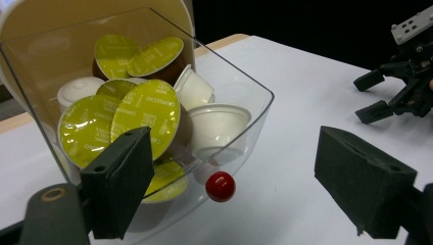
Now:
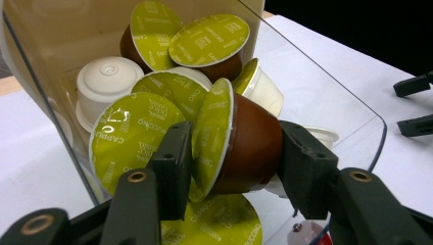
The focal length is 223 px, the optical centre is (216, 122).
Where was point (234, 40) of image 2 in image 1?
[170, 54]
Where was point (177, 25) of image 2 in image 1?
[135, 49]
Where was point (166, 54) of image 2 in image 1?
[125, 70]
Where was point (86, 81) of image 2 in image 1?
[63, 94]
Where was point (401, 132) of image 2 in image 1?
[361, 120]
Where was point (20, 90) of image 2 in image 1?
[26, 124]
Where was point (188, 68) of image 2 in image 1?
[137, 78]
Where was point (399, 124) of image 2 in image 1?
[357, 113]
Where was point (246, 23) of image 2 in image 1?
[182, 41]
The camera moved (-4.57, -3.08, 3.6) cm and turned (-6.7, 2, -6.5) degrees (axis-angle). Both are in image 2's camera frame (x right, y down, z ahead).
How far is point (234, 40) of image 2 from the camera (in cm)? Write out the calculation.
In image 1: (170, 54)
Lens distortion: small
With the camera's turn undone = (170, 54) rotated by (6.7, -2, 6.5) degrees = (170, 18)
Parallax in x = 170 − 234 = -64 px
Pixels from centre = 170 − 216 = -46 px
Depth = (focal length × move right − pixels from centre × move ahead) / parallax = (223 × (-4.57) − (-46) × 3.6) / (-64) = (-1019.11 − (-165.6)) / (-64) = -853.51 / (-64) = 13.3 cm
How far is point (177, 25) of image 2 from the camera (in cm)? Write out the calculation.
In image 1: (135, 49)
Lens distortion: small
With the camera's turn undone = (135, 49) rotated by (6.7, -2, 6.5) degrees = (133, 8)
Parallax in x = 133 − 177 = -44 px
Pixels from centre = 133 − 216 = -83 px
Depth = (focal length × move right − pixels from centre × move ahead) / parallax = (223 × (-4.57) − (-83) × 3.6) / (-44) = (-1019.11 − (-298.8)) / (-44) = -720.31 / (-44) = 16.4 cm
